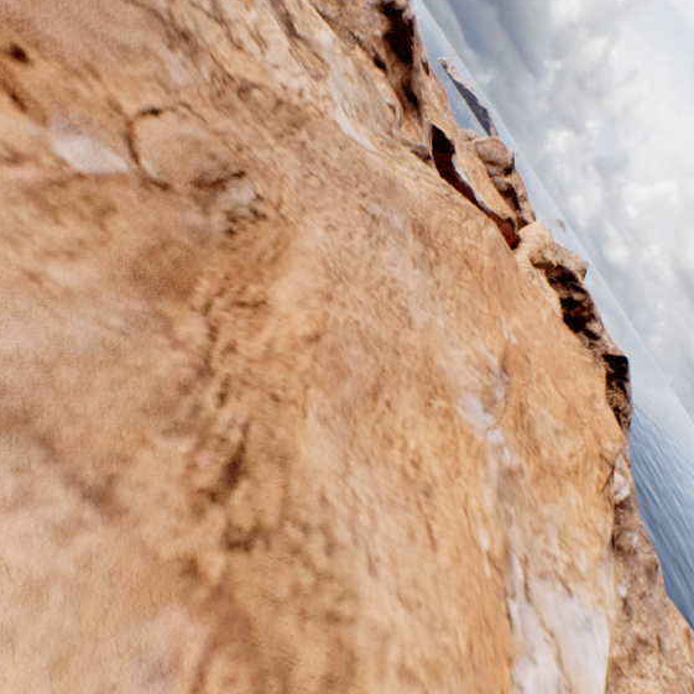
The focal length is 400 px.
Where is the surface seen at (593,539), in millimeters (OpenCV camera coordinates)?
(4570, 3591, 7458)

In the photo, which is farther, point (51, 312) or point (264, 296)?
point (264, 296)

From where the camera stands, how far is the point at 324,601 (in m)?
3.02

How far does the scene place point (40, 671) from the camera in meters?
2.09

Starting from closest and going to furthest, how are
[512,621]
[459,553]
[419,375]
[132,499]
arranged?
[132,499] < [459,553] < [512,621] < [419,375]

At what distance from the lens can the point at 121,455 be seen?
2955mm

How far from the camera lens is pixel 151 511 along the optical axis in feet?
9.52

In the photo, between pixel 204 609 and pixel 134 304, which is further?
pixel 134 304

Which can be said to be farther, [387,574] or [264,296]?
[264,296]

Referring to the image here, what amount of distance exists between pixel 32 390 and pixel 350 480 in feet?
9.29

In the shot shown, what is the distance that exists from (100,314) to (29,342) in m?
0.65

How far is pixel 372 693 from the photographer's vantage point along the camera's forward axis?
109 inches

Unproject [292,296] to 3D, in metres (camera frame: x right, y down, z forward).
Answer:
(-0.70, -0.65, 5.08)

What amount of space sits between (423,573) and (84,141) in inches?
211

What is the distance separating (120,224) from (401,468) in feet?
13.6

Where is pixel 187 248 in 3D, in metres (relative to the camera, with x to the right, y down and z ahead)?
(-1.84, -1.13, 4.51)

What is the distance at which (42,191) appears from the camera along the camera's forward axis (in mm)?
3327

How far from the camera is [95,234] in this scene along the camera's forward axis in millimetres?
3601

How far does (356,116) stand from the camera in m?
9.80

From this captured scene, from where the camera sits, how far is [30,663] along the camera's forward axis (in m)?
2.07

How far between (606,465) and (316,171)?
8.66m

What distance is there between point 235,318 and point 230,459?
166cm

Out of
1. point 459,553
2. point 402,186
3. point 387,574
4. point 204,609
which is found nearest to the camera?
point 204,609
